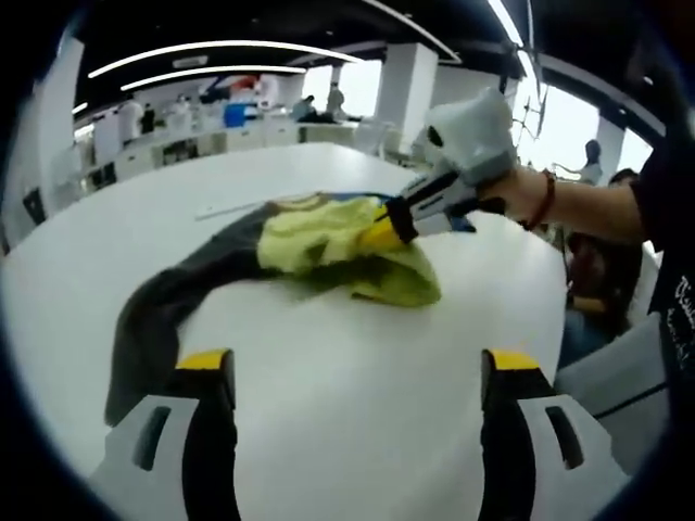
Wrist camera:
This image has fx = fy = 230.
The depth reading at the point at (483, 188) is 18 cm.
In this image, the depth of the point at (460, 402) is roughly 17 cm.
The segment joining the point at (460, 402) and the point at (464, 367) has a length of 4 cm.
